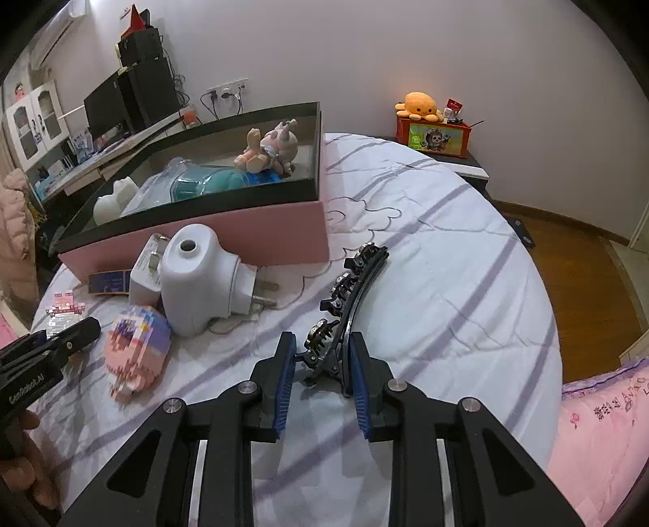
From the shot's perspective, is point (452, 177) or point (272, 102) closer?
point (452, 177)

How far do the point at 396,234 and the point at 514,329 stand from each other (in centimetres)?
10.3

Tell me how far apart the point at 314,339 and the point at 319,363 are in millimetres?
12

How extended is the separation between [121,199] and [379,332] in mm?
293

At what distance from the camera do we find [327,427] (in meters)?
0.097

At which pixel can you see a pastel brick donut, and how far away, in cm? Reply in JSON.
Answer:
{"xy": [136, 349], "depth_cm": 10.5}

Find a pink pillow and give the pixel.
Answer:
(600, 438)

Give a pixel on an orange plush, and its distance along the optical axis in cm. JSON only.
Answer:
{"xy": [420, 106], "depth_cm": 78.7}

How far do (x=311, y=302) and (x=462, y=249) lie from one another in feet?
0.362

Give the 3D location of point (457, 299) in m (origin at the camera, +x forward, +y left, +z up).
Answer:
(0.130, -0.081, -0.012)

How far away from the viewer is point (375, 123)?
1062 mm

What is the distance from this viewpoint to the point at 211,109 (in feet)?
3.460

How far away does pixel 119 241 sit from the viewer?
0.473ft

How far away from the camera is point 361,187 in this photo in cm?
21.3

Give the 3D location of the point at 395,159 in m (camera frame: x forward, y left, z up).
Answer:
(0.245, -0.084, 0.132)

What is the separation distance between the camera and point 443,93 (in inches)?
33.72

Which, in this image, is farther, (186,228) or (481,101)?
(481,101)

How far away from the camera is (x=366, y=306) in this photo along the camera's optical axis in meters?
0.135

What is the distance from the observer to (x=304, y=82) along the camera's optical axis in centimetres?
93.7

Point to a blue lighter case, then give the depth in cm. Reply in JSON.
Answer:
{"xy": [108, 282], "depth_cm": 15.8}

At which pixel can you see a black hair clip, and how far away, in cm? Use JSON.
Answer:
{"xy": [345, 308], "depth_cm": 12.3}

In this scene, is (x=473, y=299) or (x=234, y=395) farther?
(x=473, y=299)
